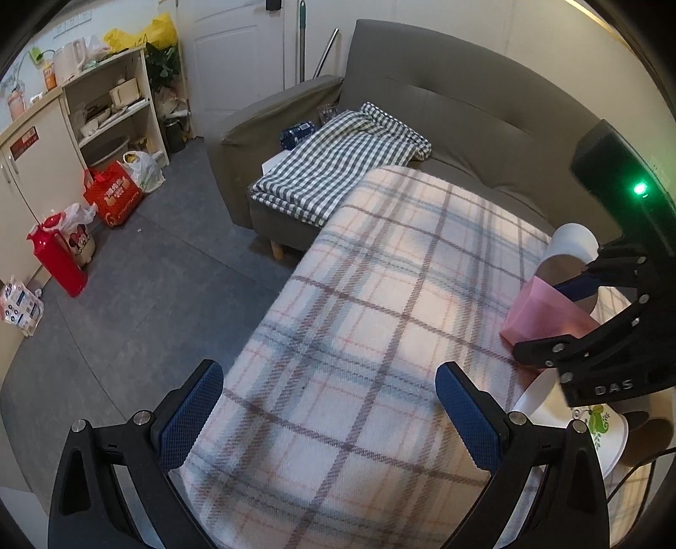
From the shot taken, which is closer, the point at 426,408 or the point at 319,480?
the point at 319,480

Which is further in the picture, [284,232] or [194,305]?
[194,305]

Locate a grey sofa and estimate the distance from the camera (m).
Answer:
[443, 93], 0.575 m

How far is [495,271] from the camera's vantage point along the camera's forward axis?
0.676 feet

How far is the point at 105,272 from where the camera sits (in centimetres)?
78.3

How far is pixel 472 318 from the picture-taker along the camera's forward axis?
0.580 feet

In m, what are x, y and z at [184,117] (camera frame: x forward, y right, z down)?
(1.249, -0.954, -1.140)

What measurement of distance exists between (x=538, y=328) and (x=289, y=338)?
0.17m

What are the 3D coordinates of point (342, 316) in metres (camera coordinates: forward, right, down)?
(0.171, 0.009, 0.018)

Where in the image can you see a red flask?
[55, 253]

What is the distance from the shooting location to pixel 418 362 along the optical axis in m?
0.16

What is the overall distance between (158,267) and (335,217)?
0.86 metres

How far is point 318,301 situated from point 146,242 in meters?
1.05

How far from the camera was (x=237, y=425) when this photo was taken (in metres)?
0.13

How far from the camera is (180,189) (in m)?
1.08

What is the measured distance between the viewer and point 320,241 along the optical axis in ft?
0.68

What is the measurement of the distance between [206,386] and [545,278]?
0.26 metres

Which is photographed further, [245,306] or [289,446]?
[245,306]

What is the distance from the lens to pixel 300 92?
632 mm

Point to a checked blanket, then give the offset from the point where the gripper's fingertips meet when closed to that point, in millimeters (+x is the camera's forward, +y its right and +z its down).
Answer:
[338, 160], offset (454, 24, -351)
